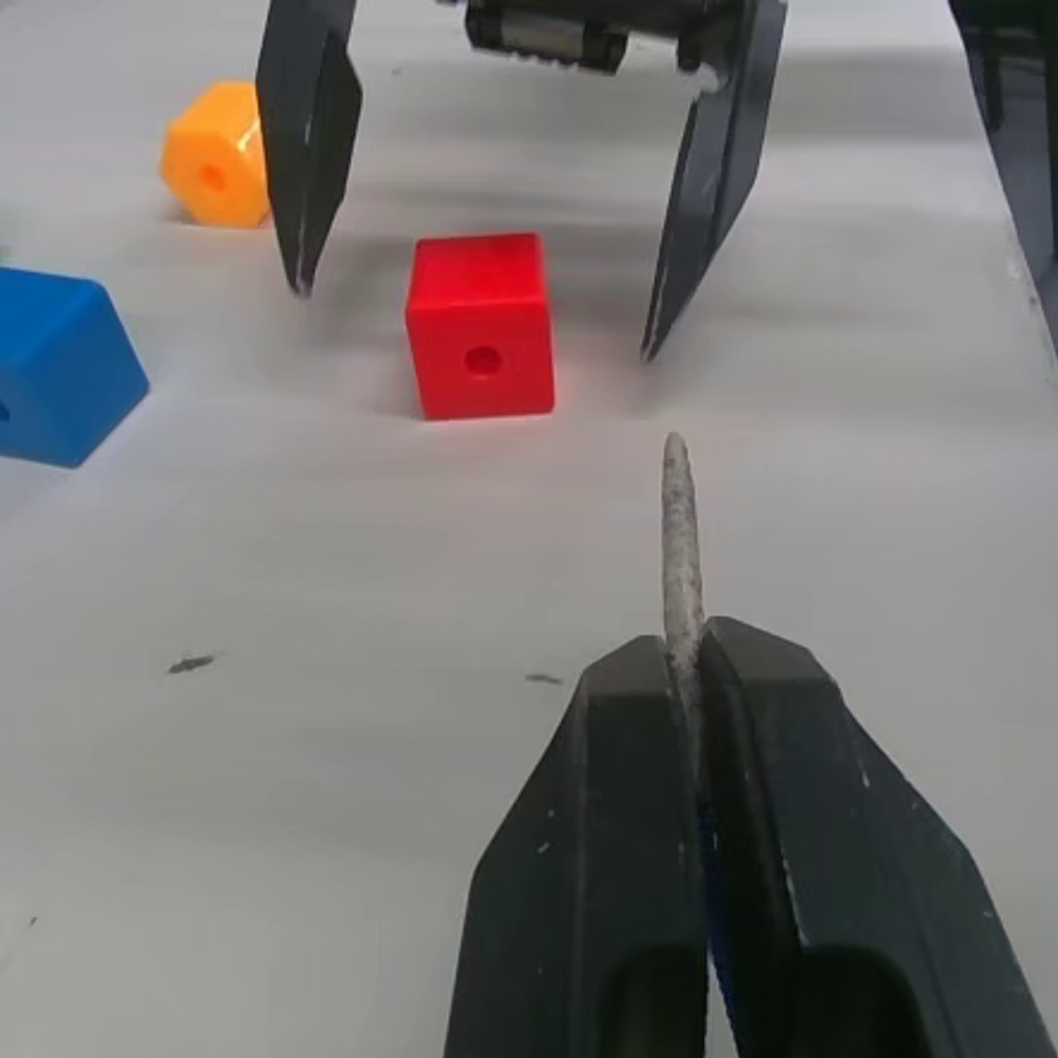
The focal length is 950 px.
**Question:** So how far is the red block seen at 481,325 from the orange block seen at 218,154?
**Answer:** Somewhere around 11.4 cm.

